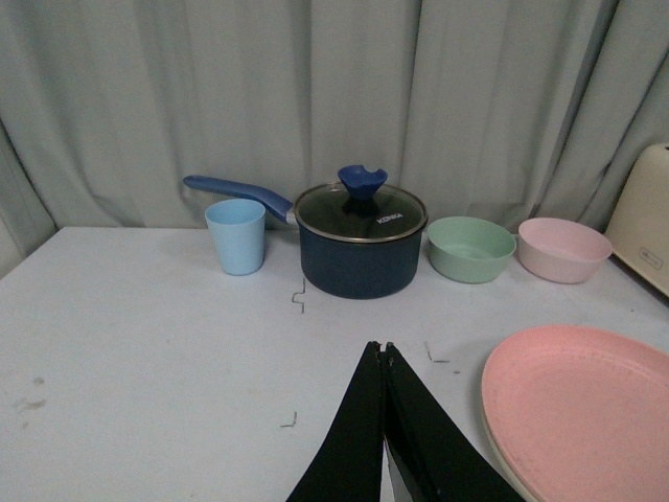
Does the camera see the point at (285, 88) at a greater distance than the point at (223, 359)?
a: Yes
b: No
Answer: a
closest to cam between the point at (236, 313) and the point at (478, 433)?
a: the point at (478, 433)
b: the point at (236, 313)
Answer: a
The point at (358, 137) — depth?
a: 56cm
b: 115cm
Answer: a
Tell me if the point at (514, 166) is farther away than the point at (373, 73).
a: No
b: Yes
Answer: b
